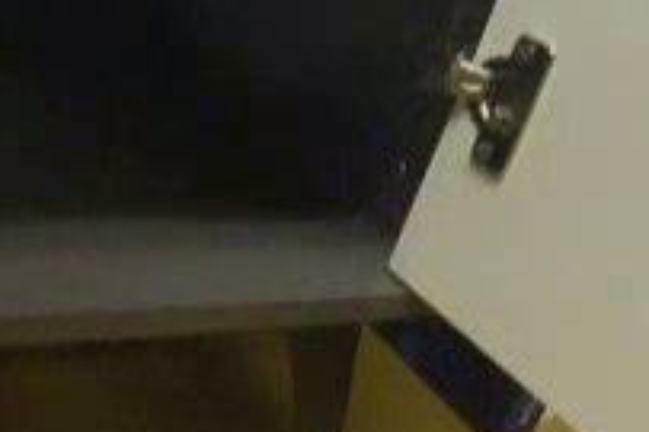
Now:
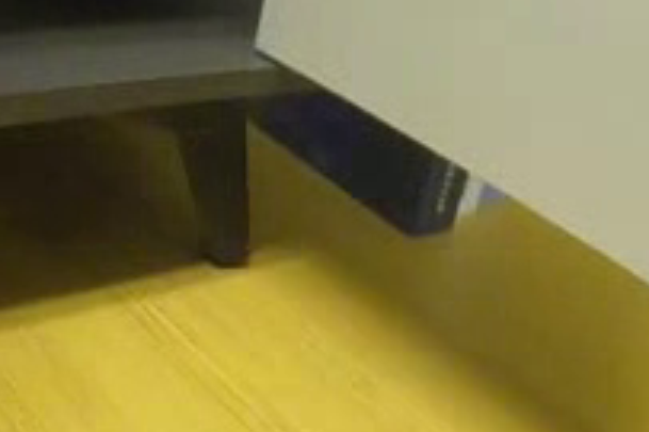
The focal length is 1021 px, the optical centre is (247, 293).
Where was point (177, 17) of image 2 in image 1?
[305, 218]
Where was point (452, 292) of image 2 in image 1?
out of view
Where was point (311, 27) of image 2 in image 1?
[453, 262]
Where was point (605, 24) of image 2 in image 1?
out of view
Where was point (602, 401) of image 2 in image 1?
out of view
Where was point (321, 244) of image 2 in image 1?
out of view
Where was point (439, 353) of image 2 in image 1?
out of view
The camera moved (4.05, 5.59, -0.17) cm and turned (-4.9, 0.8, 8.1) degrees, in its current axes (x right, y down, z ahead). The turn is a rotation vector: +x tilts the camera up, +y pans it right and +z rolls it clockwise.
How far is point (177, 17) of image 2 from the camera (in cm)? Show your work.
Match in image 1: (305, 218)
Lens distortion: too large to triangulate
Estimated depth ~ 42.5 cm
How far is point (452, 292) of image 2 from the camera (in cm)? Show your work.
Match in image 1: out of view, so can't triangulate
Estimated depth ~ 46.5 cm
